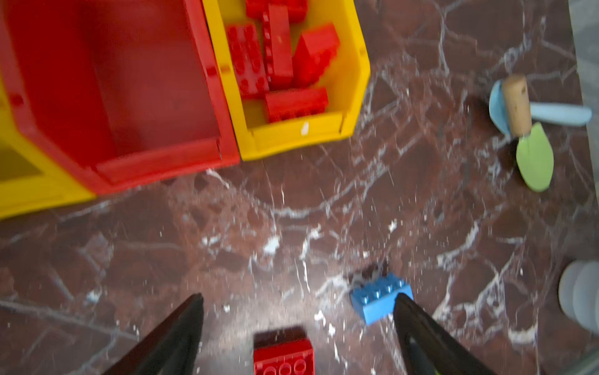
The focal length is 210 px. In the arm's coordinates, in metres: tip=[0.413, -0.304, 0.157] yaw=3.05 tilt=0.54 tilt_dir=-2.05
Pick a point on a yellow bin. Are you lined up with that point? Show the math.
Yellow bin: at (292, 136)
Where the gripper would land: (267, 239)
Offset right in the picture ≈ 0.020 m
Offset up in the picture ≈ 0.099 m
Picture right, in the arm's axes = (cos(yaw), sin(yaw)) = (cos(3.05), sin(3.05)) = (-0.996, 0.091)
Picture up, in the arm's axes = (-sin(yaw), cos(yaw)) = (-0.091, -0.996)
Move = offset right × picture right + offset up × picture up = 0.020 × (-0.996, 0.091) + 0.099 × (-0.091, -0.996) = (-0.029, -0.097) m
Goal = tip + move = (0.413, -0.304) + (-0.029, -0.097) = (0.384, -0.401) m
Length of the move = √((-0.029)² + (-0.097)²) = 0.101 m
Lined up (within 0.02 m)? 0.101 ≥ 0.02, so no
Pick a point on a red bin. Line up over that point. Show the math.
Red bin: at (113, 97)
Where the gripper would land: (267, 239)
Offset right in the picture ≈ -0.146 m
Offset up in the picture ≈ 0.133 m
Picture right, in the arm's axes = (cos(yaw), sin(yaw)) = (cos(3.05), sin(3.05)) = (-0.996, 0.091)
Picture up, in the arm's axes = (-sin(yaw), cos(yaw)) = (-0.091, -0.996)
Move = offset right × picture right + offset up × picture up = -0.146 × (-0.996, 0.091) + 0.133 × (-0.091, -0.996) = (0.133, -0.146) m
Goal = tip + move = (0.413, -0.304) + (0.133, -0.146) = (0.546, -0.450) m
Length of the move = √(0.133² + (-0.146)²) = 0.197 m
Lined up before the move (within 0.02 m)? 0.197 ≥ 0.02, so no
